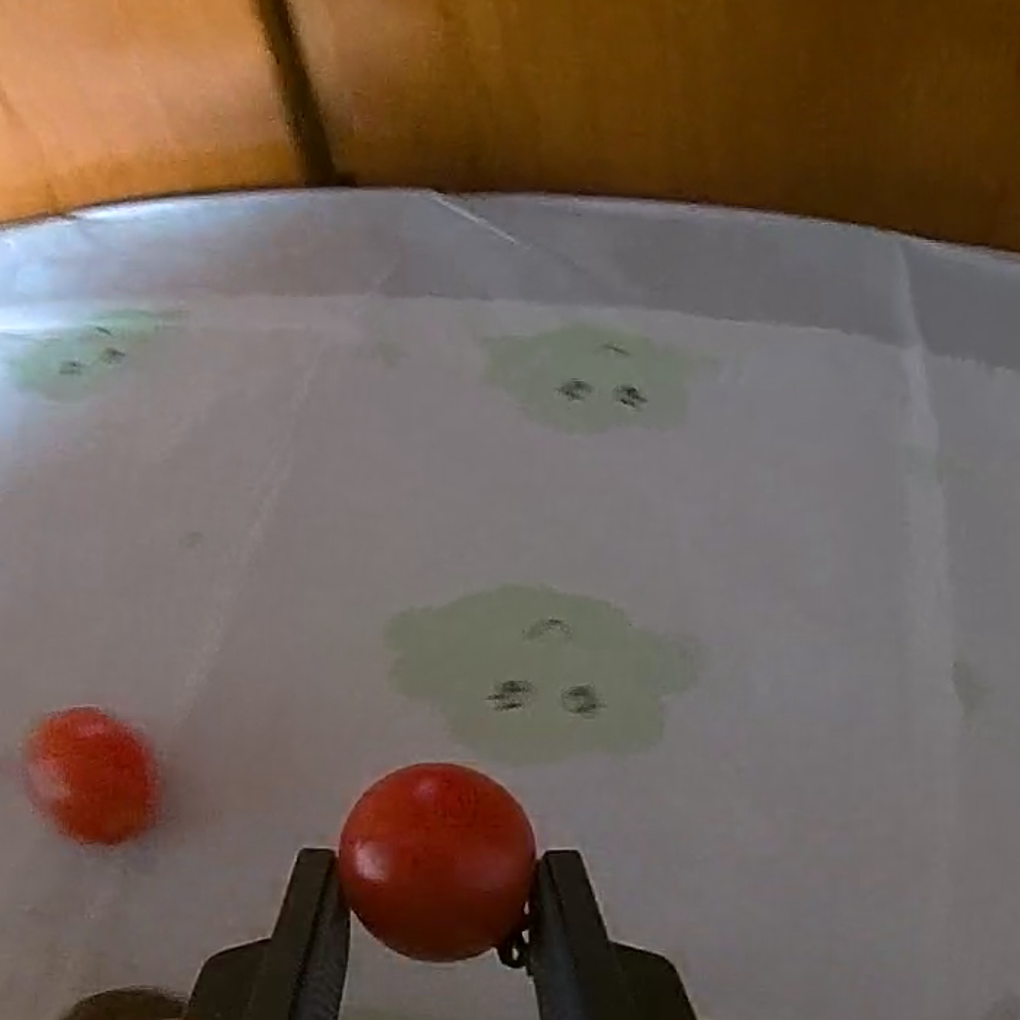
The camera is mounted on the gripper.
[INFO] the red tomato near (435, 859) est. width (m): 0.024
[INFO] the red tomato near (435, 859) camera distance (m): 0.107
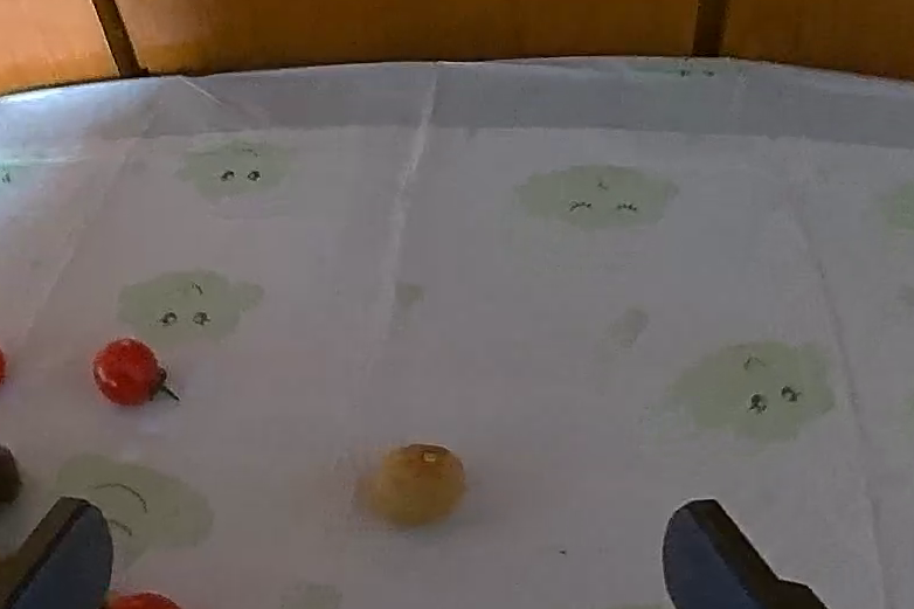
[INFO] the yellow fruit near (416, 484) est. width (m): 0.027
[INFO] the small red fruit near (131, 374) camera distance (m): 0.260
